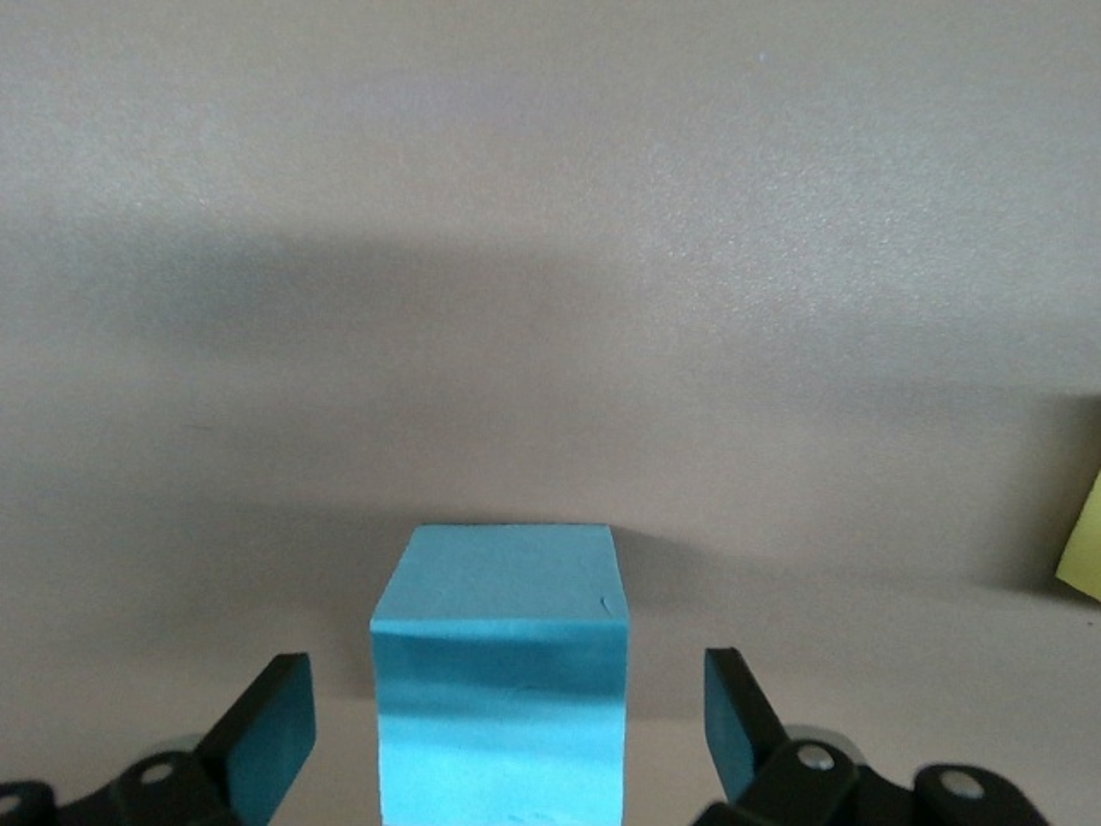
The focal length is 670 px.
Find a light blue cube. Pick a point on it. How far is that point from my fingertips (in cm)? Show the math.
Where the fingertips would meet: pixel (510, 658), depth ≈ 16.4 cm
Light blue cube: pixel (499, 623), depth ≈ 15.6 cm
Forward = object depth − fingertip depth = 15.6 − 16.4 = -0.8 cm
Right of the fingertips ≈ -0.2 cm
Down from the fingertips ≈ -1.1 cm
Straight-line distance = √(forward² + right² + down²) = √((-0.8)² + (-0.2)² + (-1.1)²) = 1.4 cm
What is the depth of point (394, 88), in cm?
18.3
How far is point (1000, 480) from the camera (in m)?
0.207
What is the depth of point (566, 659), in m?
0.157
